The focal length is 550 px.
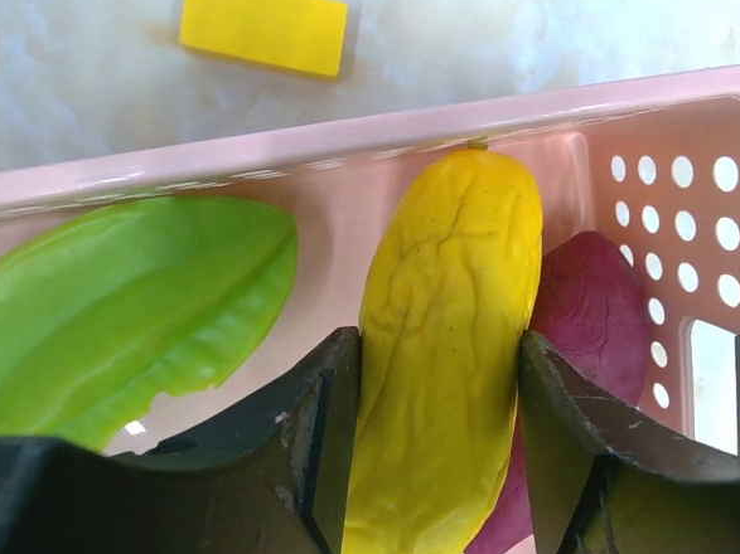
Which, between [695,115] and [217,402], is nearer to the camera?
[695,115]

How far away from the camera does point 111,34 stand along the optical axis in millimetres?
187

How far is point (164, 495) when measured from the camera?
0.048m

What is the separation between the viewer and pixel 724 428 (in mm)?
238

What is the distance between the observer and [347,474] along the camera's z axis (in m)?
0.123

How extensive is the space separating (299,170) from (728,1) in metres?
0.187

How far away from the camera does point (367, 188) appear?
20.0 centimetres

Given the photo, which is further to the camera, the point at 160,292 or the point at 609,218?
the point at 609,218

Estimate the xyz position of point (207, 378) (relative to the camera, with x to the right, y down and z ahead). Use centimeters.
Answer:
(-4.8, 3.0, 16.9)

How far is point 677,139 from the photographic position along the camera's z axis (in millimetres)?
145

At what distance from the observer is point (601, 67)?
0.204m

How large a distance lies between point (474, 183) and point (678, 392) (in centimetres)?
10.2

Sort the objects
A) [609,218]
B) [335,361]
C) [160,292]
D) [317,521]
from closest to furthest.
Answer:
1. [317,521]
2. [335,361]
3. [160,292]
4. [609,218]

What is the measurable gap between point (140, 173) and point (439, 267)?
0.063 m

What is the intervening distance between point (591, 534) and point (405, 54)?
173 mm

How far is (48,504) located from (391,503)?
10.2cm

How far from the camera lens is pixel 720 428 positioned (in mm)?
238

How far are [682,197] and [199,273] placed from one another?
5.48 inches

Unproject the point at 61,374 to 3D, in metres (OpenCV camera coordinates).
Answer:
(-0.083, 0.026, 0.157)

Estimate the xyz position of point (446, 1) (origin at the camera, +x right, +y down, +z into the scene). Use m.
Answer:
(0.028, -0.100, 0.195)

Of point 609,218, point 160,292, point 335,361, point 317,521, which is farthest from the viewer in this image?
point 609,218

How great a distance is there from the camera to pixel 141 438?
0.208 metres
